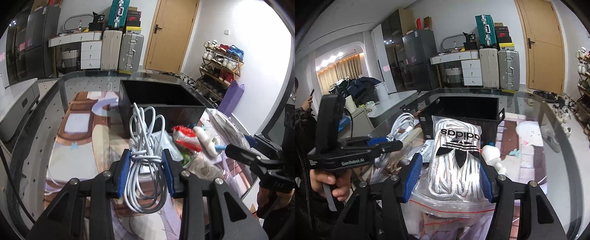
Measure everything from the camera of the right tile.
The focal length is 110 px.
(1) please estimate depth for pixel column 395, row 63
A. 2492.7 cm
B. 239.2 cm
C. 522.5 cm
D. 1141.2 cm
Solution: B
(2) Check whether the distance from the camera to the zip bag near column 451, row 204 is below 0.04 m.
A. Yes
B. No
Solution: B
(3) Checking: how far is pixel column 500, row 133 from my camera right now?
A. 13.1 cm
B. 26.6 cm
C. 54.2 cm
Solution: B
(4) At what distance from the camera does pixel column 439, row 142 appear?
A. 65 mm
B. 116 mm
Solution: B
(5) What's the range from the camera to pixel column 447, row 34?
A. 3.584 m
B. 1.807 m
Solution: B
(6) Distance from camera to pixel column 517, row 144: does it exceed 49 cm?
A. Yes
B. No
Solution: B
